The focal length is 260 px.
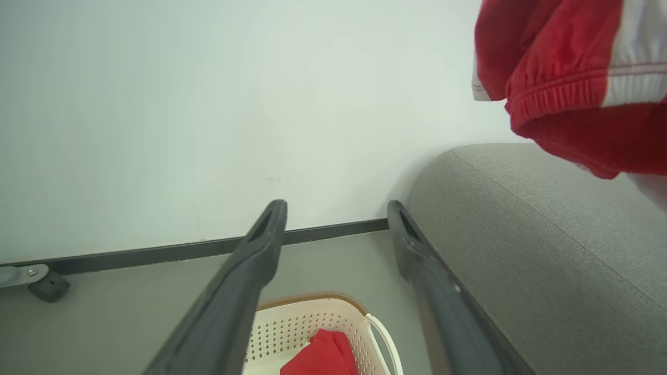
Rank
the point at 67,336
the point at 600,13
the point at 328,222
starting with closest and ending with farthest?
the point at 600,13
the point at 67,336
the point at 328,222

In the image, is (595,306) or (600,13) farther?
(595,306)

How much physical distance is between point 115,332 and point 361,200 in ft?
1.955

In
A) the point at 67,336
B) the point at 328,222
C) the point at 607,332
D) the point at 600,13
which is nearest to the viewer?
the point at 600,13

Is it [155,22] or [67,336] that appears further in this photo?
[67,336]

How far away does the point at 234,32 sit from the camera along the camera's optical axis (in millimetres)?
374

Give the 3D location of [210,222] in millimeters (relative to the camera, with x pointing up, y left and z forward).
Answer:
(-52, 284, 557)

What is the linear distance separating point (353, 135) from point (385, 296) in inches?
15.48

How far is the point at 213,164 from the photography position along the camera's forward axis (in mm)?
485

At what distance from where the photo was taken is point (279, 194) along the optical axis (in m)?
0.581

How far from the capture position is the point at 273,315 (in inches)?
15.74

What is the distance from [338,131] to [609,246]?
498 millimetres

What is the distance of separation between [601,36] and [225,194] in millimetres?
560

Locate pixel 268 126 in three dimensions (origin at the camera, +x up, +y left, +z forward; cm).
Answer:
(14.1, 13.2, 48.1)

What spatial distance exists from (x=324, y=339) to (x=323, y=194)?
32.5 cm

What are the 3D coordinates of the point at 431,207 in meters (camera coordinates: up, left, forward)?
(-0.019, -0.228, 0.602)

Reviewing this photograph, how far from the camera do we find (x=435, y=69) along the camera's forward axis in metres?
0.530

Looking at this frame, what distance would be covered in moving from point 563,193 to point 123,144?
0.779 metres

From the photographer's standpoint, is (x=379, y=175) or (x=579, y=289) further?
(x=379, y=175)

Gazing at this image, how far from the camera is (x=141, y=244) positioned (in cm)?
52.6

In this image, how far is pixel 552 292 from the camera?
15.06 inches

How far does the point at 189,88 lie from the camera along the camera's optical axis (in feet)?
1.299

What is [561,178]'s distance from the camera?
1.565 feet
